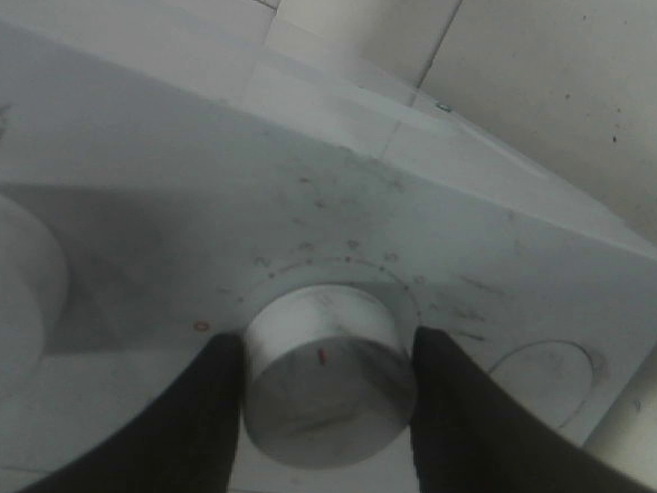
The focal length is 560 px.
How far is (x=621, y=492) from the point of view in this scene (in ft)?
0.213

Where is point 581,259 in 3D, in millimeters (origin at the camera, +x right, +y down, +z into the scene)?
(61, 3, 136)

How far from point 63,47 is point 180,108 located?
0.80 inches

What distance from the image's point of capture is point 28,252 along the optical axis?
0.303 ft

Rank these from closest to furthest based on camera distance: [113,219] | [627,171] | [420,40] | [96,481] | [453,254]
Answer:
[96,481]
[113,219]
[453,254]
[627,171]
[420,40]

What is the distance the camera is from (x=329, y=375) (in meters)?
0.106

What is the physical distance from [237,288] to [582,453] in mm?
70

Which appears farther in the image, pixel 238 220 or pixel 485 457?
pixel 238 220

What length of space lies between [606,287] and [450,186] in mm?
54

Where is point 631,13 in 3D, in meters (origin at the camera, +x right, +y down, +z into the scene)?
(0.120, -0.092, 0.222)

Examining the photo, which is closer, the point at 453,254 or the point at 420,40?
the point at 453,254

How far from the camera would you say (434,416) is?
0.101 m

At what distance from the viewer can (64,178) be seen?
0.325 feet

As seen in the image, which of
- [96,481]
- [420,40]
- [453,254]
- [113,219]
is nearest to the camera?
[96,481]

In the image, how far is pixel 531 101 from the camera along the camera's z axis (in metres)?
0.264

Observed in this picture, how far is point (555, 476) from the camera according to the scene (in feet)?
0.226

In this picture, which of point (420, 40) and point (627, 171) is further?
point (420, 40)

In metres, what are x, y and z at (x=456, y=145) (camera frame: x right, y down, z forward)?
(0.040, -0.031, 0.173)

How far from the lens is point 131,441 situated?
77 mm

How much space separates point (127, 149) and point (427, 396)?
70mm

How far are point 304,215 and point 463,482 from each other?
0.056 metres

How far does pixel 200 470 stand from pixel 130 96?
0.203ft

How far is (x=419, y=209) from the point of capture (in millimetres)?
119
